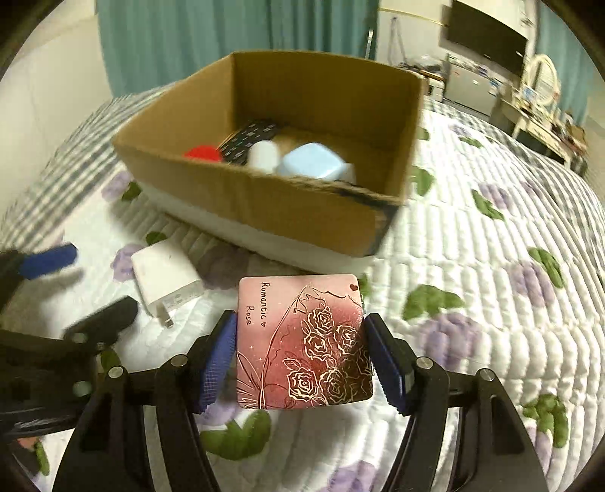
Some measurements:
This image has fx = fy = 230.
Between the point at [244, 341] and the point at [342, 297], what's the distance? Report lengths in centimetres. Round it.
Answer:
5
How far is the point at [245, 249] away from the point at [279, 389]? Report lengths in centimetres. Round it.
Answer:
13
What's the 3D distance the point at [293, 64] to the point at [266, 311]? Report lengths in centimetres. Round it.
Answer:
25
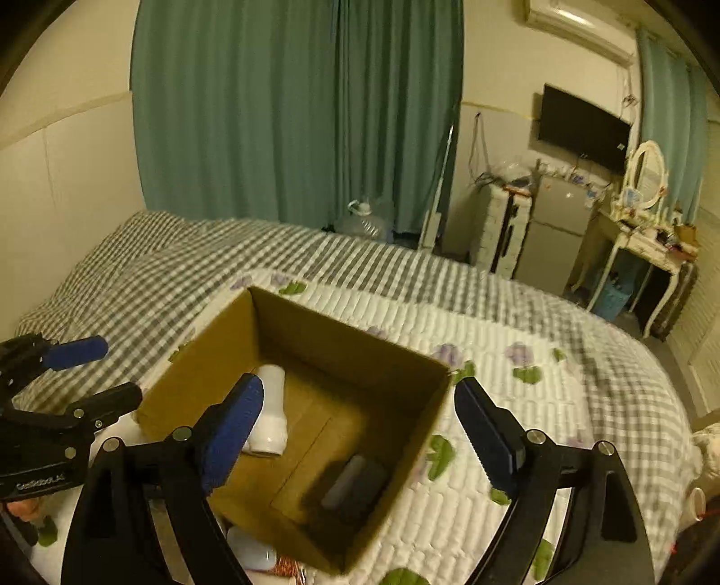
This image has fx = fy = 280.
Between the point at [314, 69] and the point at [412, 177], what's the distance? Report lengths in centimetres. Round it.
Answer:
110
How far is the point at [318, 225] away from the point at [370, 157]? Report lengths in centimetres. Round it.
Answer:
68
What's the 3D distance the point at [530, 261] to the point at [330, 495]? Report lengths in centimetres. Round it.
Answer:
177
